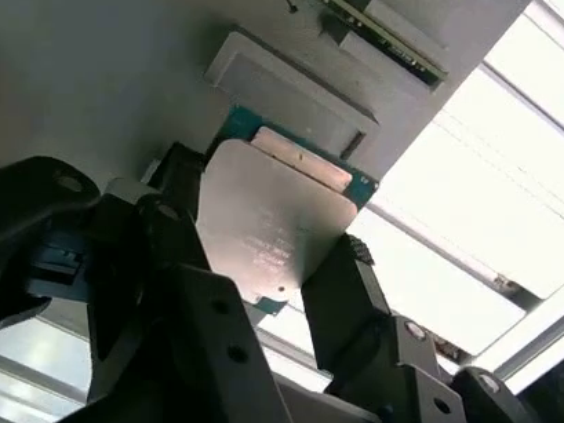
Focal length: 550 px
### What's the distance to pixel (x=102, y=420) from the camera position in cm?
6.8 centimeters.

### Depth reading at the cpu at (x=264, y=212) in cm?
14.8 centimeters.

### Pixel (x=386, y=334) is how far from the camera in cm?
12.4 centimeters.

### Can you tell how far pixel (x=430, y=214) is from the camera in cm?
22.0 centimeters.

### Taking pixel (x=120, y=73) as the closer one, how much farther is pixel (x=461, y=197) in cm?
4.2 centimeters.

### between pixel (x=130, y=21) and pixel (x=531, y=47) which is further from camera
Pixel (x=531, y=47).

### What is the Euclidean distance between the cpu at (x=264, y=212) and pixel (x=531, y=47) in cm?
11.3 centimeters.

